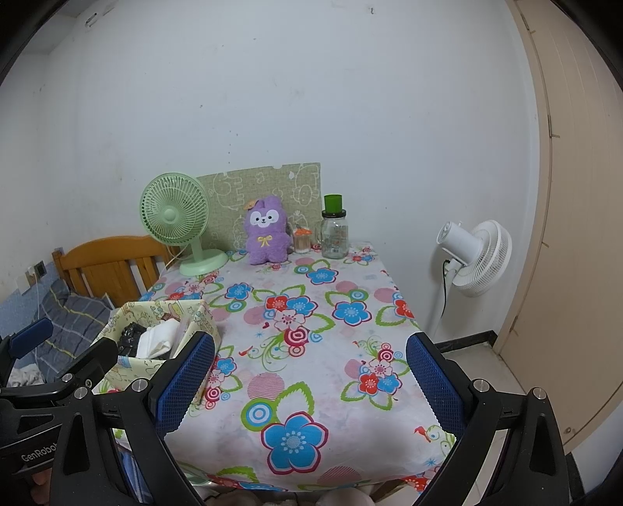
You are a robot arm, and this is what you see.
> how far the flowered tablecloth at (312, 323) from the white cloth at (158, 339)
a. 0.543 m b. 1.030 m c. 0.286 m d. 0.151 m
c
> Depth comparison between the spot at (424, 126) and the white cloth at (158, 339): which is farther?
a. the white cloth at (158, 339) b. the spot at (424, 126)
b
> Find the real distance, not the image one, between the spot at (294, 127) and the spot at (427, 98).
a. 0.494 m b. 0.257 m
a
> Measure the straight-line distance from the spot at (474, 113) to the spot at (424, 126).
a. 0.262 m b. 0.120 m
a
> Checking: how far is the spot at (460, 375) from the spot at (302, 190)?
a. 0.439 m b. 0.142 m c. 0.770 m d. 0.250 m
c
> How far does the flowered tablecloth at (312, 323) lie from the point of view of this shot?
a. 0.718 m b. 1.112 m c. 0.463 m
c
> Where along the depth axis is the spot at (294, 127), counting from the camera?
a. 0.375 m b. 0.679 m
b
